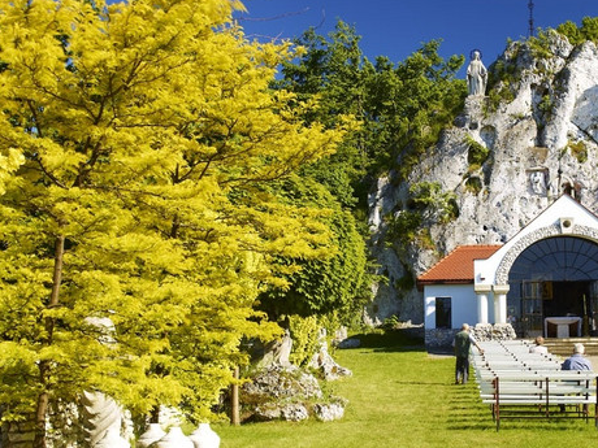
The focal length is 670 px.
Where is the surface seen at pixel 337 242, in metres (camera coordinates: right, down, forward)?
(1.00, 0.47, 16.86)

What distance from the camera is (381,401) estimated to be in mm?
15988

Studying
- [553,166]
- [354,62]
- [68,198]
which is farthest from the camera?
[354,62]

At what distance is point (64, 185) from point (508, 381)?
9027 mm

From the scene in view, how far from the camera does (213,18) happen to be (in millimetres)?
10284

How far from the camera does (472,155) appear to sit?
45.5 meters

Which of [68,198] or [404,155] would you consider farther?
[404,155]

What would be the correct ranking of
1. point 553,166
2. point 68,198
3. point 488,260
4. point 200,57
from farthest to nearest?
point 553,166, point 488,260, point 200,57, point 68,198

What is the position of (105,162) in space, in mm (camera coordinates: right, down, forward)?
(-2212, -696, 8509)

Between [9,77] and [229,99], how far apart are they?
12.3 feet

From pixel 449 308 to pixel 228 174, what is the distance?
22.6 meters

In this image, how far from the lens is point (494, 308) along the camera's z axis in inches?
1260

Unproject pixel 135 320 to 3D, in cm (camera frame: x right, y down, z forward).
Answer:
(-189, 116, 837)

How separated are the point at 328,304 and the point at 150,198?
31.1 feet

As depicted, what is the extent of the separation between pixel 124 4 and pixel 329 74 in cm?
5242

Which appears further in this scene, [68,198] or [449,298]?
[449,298]

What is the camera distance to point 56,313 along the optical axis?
779 centimetres

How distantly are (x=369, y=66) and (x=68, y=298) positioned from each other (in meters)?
58.5

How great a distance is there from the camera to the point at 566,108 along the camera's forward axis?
46745 mm

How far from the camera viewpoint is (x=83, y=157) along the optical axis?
7960 millimetres

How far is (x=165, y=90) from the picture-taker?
862 cm

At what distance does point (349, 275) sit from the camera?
1713 centimetres

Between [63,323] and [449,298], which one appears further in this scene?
[449,298]
